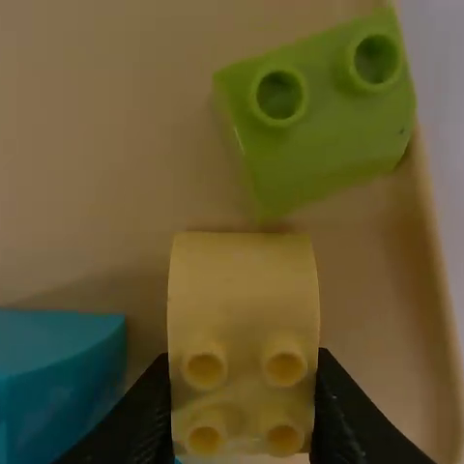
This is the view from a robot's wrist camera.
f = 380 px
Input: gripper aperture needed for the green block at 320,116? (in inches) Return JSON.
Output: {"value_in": 1.3}
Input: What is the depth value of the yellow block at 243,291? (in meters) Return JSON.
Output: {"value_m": 0.078}
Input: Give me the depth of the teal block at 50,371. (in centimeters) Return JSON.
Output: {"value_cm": 6.9}
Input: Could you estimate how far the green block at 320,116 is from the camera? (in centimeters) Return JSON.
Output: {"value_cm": 6.7}
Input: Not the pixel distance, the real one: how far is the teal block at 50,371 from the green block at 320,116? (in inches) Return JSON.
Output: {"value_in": 2.7}
